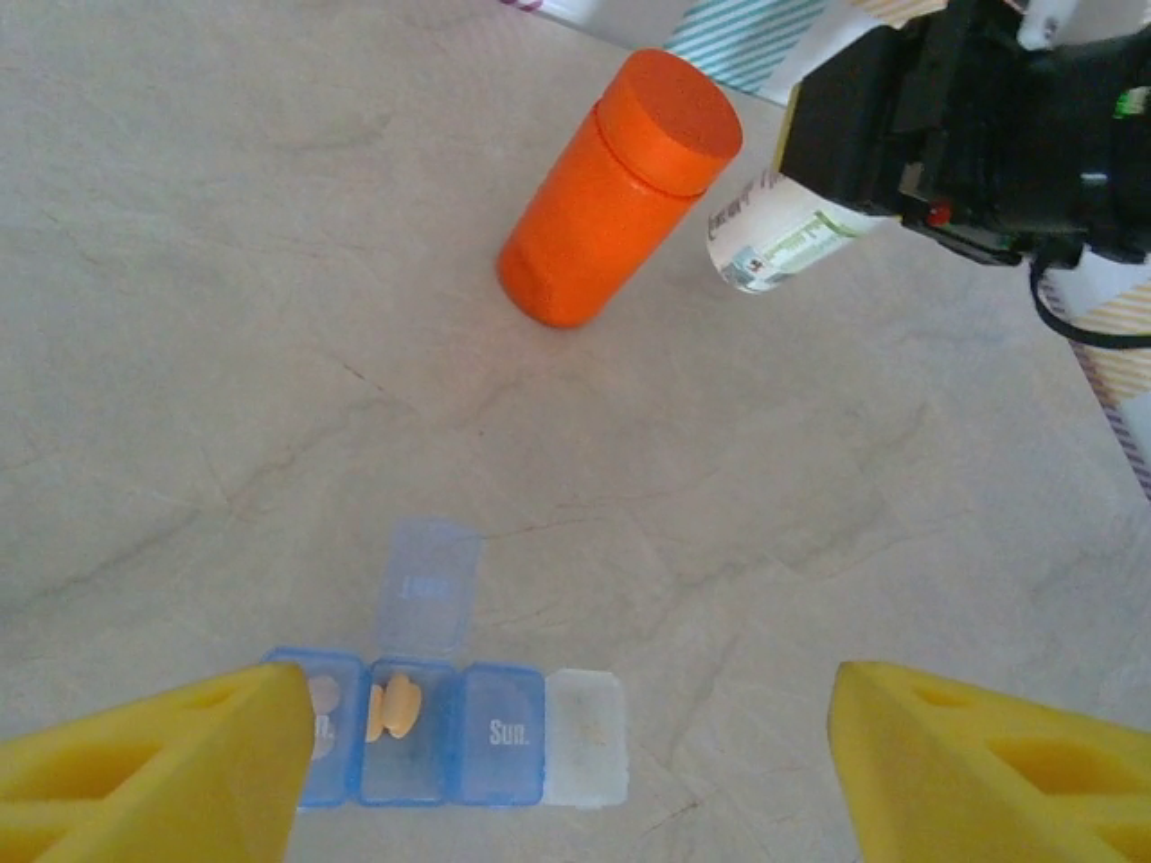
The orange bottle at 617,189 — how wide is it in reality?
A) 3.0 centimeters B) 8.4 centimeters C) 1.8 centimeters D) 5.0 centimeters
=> D
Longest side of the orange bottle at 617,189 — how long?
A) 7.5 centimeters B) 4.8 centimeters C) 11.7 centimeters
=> C
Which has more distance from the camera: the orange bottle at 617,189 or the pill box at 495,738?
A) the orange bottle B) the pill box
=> A
